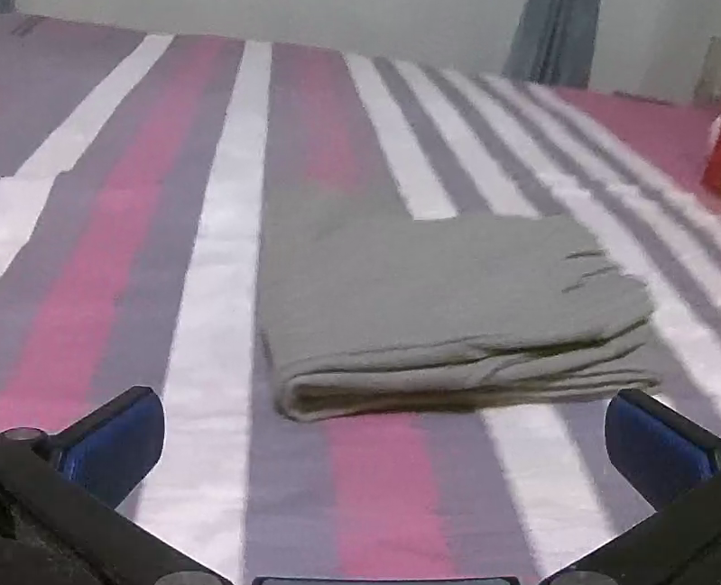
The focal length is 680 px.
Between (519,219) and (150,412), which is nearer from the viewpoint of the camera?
(150,412)

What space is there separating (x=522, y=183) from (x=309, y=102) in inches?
14.27

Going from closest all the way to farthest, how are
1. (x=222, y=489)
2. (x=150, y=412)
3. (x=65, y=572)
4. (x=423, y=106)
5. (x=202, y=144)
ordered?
1. (x=65, y=572)
2. (x=150, y=412)
3. (x=222, y=489)
4. (x=202, y=144)
5. (x=423, y=106)

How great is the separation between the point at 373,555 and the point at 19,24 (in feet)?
4.350

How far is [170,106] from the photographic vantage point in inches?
34.77

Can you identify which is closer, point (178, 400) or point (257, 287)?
point (178, 400)

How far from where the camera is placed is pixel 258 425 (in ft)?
1.306

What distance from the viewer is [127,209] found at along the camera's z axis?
1.970ft

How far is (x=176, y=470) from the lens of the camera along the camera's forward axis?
0.354 metres

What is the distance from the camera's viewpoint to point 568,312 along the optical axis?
1.629ft

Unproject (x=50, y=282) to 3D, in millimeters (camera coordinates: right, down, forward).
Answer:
(-238, -4, 479)

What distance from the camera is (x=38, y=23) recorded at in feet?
4.014

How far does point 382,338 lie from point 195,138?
458 mm

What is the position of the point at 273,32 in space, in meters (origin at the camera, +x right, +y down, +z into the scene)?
(-0.284, -0.828, 2.039)

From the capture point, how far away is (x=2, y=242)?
1.677 ft

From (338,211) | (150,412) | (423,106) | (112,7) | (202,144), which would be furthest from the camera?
(112,7)

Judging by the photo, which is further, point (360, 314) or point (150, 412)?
point (360, 314)

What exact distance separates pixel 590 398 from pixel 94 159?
553 mm

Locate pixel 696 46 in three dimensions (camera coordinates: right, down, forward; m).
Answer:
(1.141, -0.819, 1.973)

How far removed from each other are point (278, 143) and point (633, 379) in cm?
51.9

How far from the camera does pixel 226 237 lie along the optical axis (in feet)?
1.937

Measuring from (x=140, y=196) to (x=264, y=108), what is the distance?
364mm

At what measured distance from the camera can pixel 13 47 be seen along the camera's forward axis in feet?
3.393
